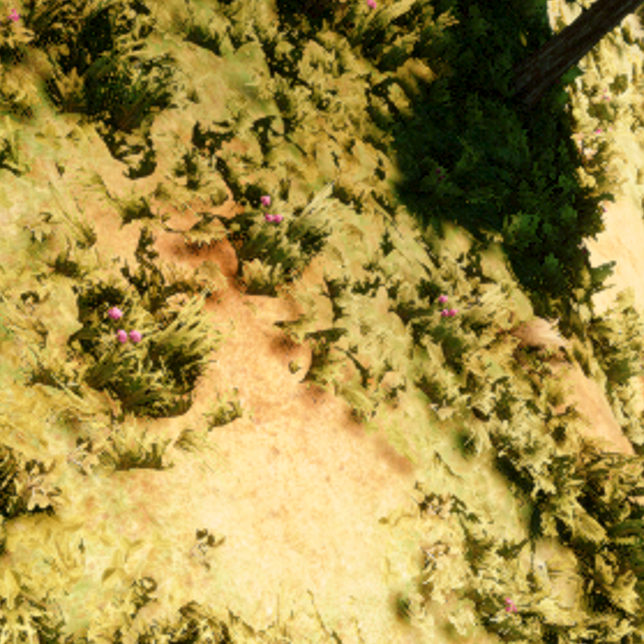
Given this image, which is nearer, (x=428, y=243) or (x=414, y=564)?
(x=414, y=564)

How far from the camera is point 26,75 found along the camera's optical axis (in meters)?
3.19

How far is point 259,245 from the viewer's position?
3.69m

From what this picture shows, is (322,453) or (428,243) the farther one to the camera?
(428,243)

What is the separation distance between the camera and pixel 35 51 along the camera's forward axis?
3326 mm

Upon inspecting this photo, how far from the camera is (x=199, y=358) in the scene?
3.18 m

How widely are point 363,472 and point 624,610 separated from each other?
1.82 meters

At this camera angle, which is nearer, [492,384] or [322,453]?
[322,453]

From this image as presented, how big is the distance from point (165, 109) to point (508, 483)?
270cm

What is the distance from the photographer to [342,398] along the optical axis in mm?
3746

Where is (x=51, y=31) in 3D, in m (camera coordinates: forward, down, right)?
(3.40, -1.31, -1.25)

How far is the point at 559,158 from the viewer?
6.43m

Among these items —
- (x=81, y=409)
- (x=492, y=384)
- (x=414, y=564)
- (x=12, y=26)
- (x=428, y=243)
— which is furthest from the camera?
(x=428, y=243)

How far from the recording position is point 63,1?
11.6 ft

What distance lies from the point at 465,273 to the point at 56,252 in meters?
2.61

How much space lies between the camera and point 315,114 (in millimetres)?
4625

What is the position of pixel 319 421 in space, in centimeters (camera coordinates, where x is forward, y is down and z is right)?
(363, 50, -3)

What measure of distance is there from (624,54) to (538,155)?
15.9ft

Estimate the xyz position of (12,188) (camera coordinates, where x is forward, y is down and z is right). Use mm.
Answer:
(2987, -557, -1295)

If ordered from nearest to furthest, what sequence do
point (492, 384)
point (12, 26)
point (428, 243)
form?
1. point (12, 26)
2. point (492, 384)
3. point (428, 243)

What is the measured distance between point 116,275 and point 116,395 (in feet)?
1.92

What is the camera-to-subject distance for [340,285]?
13.4ft

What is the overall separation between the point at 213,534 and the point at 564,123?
16.7 feet
